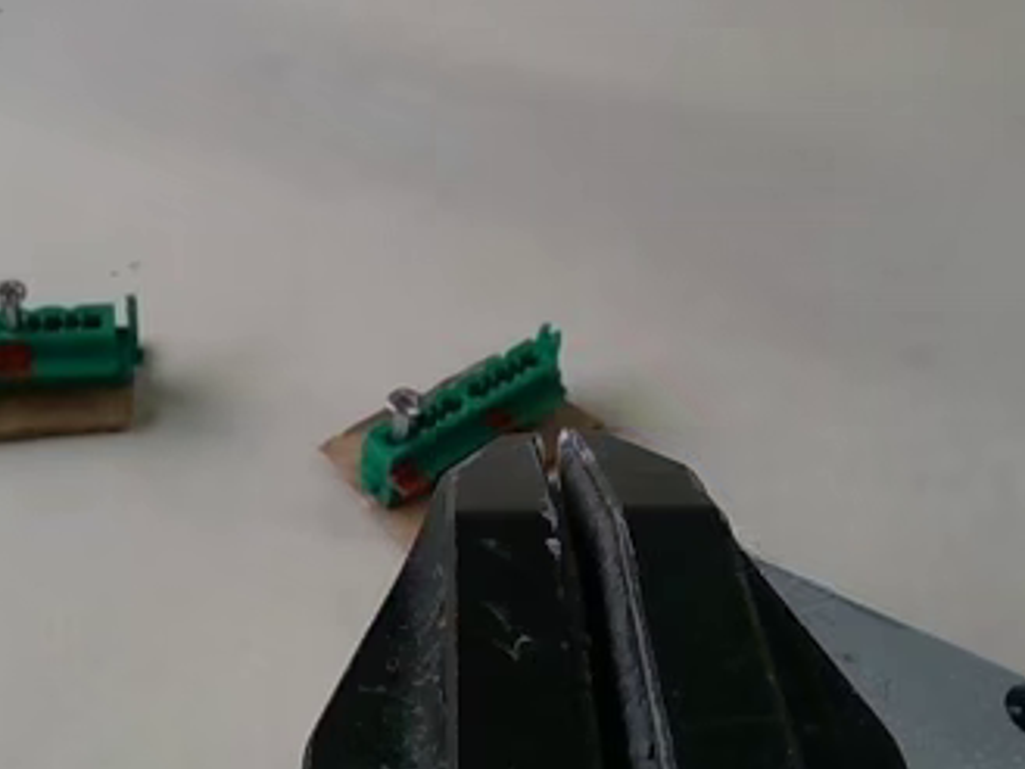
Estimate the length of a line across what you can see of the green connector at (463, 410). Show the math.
True size ≈ 4.8 cm
Edge pixels: (359, 476), (560, 350)
Size in pixels = sqrt((560 - 359)^2 + (476 - 350)^2) = 237 px
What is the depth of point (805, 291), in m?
0.293
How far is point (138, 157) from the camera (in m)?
0.296
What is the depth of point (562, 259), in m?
0.288
